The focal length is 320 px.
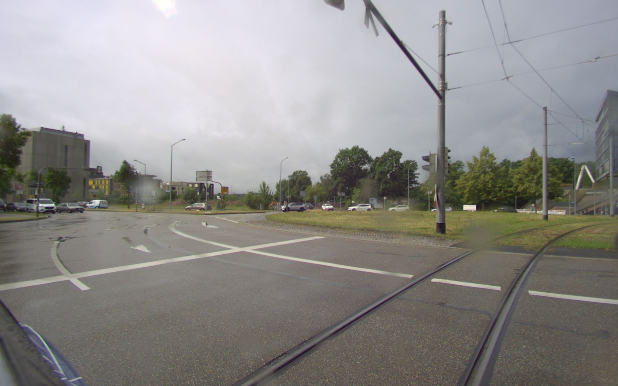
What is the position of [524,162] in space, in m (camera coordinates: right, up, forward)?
(43.26, 5.61, 63.16)

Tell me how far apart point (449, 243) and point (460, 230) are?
3308 mm

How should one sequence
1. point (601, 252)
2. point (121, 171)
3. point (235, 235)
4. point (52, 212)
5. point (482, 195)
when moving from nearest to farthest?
point (601, 252) → point (235, 235) → point (52, 212) → point (482, 195) → point (121, 171)

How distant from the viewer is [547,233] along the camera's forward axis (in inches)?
594

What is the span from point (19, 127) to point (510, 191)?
72429 millimetres

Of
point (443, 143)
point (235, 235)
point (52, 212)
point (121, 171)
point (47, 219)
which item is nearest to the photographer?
point (443, 143)

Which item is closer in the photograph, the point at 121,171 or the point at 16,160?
the point at 16,160

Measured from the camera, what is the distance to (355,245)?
1093cm

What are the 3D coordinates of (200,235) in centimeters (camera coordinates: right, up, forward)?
(-462, -188, 1428)

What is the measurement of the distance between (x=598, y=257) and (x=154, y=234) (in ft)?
52.6

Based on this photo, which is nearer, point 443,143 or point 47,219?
point 443,143

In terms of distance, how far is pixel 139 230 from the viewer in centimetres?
1752

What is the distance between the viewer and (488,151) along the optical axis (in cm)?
6549

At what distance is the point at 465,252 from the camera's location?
926 cm

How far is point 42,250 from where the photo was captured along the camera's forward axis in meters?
10.1

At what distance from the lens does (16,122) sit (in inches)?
1034

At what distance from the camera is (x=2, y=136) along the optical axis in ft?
77.2

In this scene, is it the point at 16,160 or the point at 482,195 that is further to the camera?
the point at 482,195

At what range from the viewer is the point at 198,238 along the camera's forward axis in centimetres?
1304

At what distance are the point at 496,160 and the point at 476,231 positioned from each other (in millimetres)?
58729

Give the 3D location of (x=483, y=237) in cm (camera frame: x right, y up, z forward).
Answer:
(703, -173, 1262)

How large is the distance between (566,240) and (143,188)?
2979 inches

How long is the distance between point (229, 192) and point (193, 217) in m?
25.6
